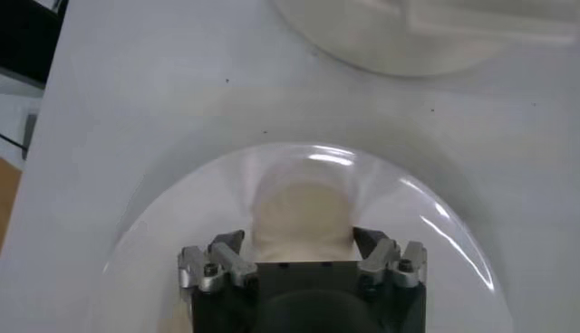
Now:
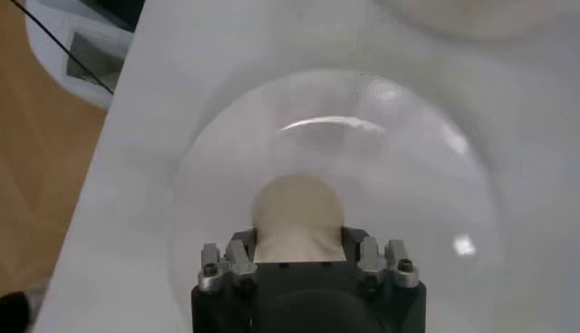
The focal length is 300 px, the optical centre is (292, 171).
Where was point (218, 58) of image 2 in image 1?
[137, 145]
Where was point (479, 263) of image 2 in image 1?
out of view
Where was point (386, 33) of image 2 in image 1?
[327, 85]
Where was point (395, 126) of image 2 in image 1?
[355, 194]
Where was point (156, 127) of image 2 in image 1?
[70, 239]
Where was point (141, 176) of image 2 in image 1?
[56, 305]
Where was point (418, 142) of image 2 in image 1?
[385, 209]
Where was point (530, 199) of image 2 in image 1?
[534, 252]
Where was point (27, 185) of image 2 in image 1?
out of view
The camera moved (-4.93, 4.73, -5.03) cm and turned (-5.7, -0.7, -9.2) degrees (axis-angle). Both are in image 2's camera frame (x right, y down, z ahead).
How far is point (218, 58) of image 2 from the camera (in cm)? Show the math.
In image 1: (137, 145)
Lens distortion: small
Without the rotation = (137, 145) rotated by (5.7, 0.7, 9.2) degrees = (148, 90)
Parallax in x = 148 - 218 = -70 px
Pixels from centre = 148 - 292 = -144 px
Depth = (focal length · move right - pixels from centre · move ahead) / parallax = (300 · (-4.93) - (-144) · (-5.03)) / (-70) = (-1479 - 724.32) / (-70) = -2203.32 / (-70) = 31.5 cm
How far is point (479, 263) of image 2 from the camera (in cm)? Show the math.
In image 1: out of view, so can't triangulate
Estimated depth ≈ 28.5 cm
